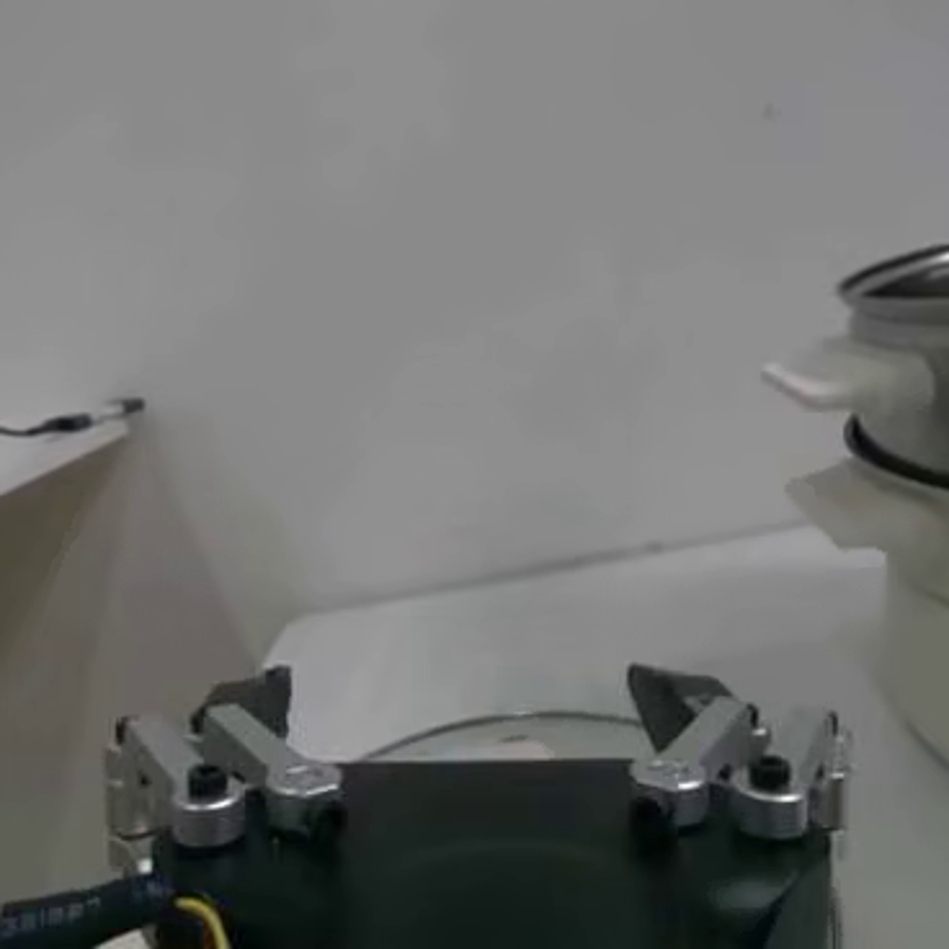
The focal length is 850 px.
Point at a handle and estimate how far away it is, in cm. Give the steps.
Pixel: (854, 377)
Edge pixels: (764, 375), (932, 375)
Size in pixels = 932 - 764 = 168 px
Physical size ~ 6.9 cm
Distance = focal length * physical size / size in pixels = 850 * 6.9 / 168 = 34.9 cm
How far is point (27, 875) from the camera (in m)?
0.901
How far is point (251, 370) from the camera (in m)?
0.729
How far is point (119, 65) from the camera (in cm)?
67.2
